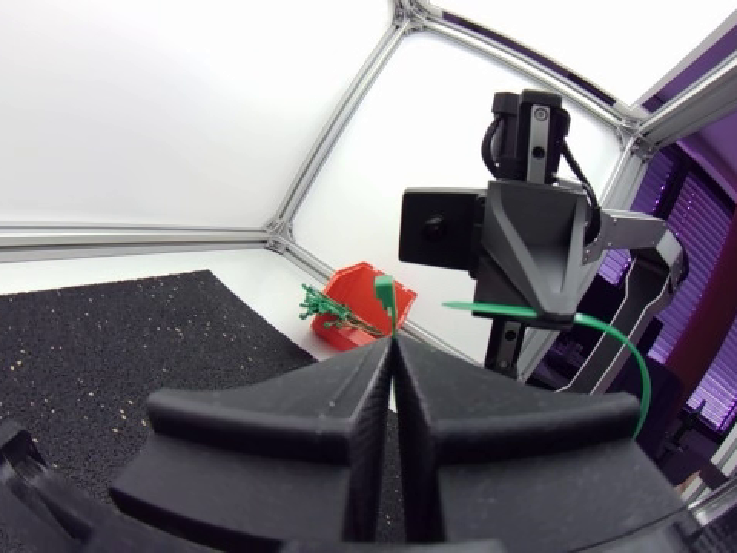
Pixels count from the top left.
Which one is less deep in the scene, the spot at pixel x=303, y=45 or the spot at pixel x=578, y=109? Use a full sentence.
Comparing the spot at pixel x=303, y=45 and the spot at pixel x=578, y=109, the smaller distance from the camera belongs to the spot at pixel x=303, y=45.

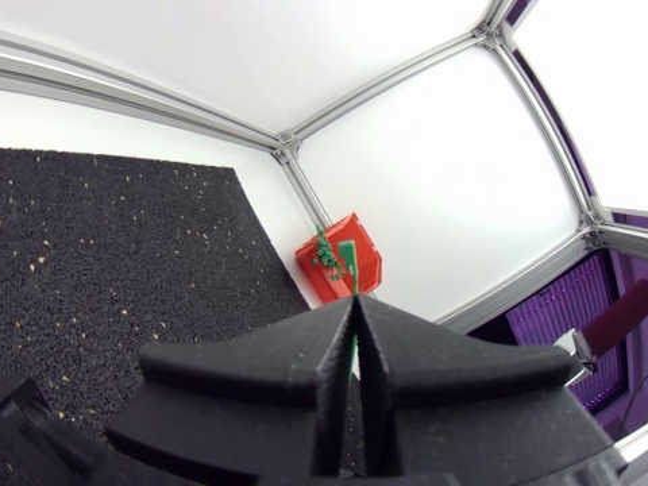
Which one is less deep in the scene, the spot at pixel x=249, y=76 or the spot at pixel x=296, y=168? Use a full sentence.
Comparing the spot at pixel x=249, y=76 and the spot at pixel x=296, y=168, the smaller distance from the camera belongs to the spot at pixel x=249, y=76.

